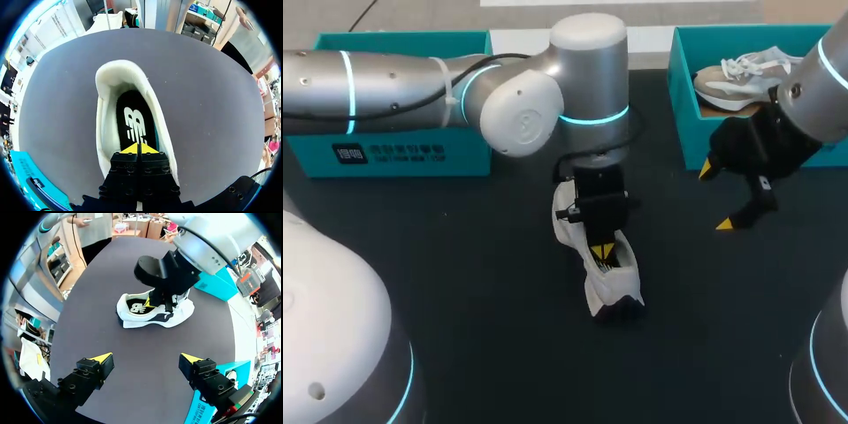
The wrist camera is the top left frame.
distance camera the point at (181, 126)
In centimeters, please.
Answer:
Roughly 17.1 cm from the viewpoint.
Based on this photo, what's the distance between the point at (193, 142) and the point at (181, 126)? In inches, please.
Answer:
Around 1.8 in, point to point.
